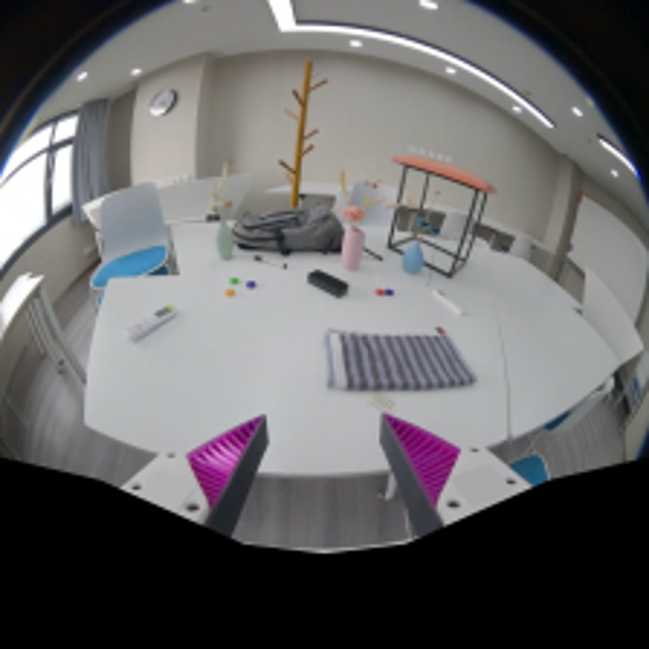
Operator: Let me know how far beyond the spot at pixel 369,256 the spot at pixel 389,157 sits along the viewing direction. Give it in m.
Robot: 1.378 meters
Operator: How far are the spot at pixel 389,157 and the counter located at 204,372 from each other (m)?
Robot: 2.995 meters
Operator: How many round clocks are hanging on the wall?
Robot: There is one round clock on the wall.
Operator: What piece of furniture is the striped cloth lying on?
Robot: The striped cloth is lying on the white table.
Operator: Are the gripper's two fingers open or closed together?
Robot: Open
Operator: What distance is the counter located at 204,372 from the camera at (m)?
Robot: 0.487 meters
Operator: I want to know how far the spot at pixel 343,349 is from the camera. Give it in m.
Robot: 0.582 meters
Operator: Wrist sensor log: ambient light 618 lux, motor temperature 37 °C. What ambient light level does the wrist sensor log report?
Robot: 618 lux
